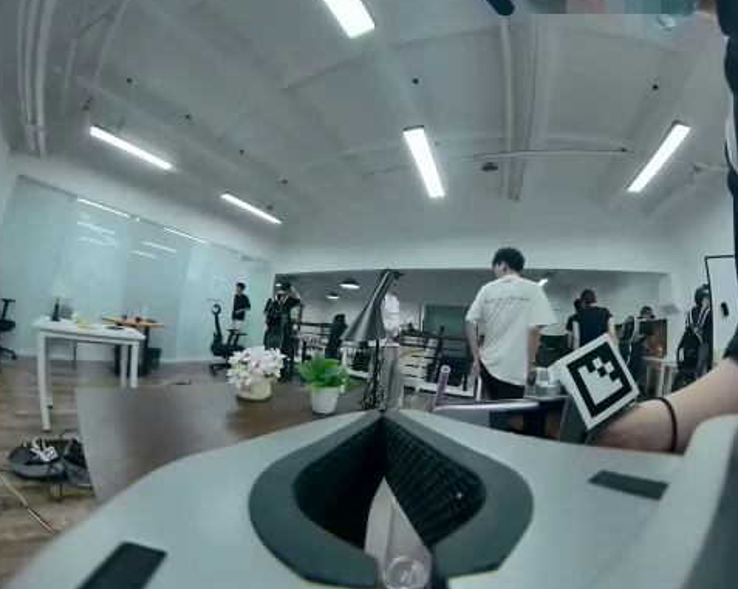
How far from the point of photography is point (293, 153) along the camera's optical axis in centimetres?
355.1

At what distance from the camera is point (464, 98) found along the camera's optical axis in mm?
2109

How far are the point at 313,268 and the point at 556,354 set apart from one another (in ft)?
15.537

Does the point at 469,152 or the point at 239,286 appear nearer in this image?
the point at 469,152

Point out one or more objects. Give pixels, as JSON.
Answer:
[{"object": "cup", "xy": [403, 566]}]

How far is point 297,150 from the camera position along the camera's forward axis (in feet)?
11.381

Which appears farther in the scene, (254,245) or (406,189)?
(254,245)

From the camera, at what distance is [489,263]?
3.647m

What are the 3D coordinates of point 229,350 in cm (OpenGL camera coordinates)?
(-223.2, -88.7, -339.0)

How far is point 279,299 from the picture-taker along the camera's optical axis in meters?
3.585

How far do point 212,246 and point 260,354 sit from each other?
4.488 metres

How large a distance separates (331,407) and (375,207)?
4.516 m

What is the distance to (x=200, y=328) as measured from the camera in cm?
391.9

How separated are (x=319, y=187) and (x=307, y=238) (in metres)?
1.293

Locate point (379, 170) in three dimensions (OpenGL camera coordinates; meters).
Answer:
(0.182, 2.197, -3.854)

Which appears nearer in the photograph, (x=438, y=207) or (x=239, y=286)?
(x=438, y=207)

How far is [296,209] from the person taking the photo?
5.066 m

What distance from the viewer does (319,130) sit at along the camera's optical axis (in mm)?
3022
